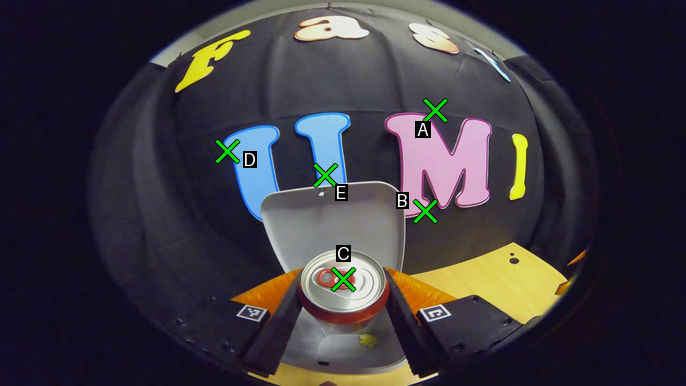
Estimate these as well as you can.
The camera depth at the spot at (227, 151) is 37.0 cm.
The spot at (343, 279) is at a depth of 10.6 cm.
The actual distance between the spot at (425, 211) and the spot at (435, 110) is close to 32.8 cm.
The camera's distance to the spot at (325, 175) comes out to 41.8 cm.
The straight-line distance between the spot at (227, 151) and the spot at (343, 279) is 45.5 cm.
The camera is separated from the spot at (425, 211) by 44.8 cm.
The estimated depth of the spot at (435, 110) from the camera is 36.7 cm.
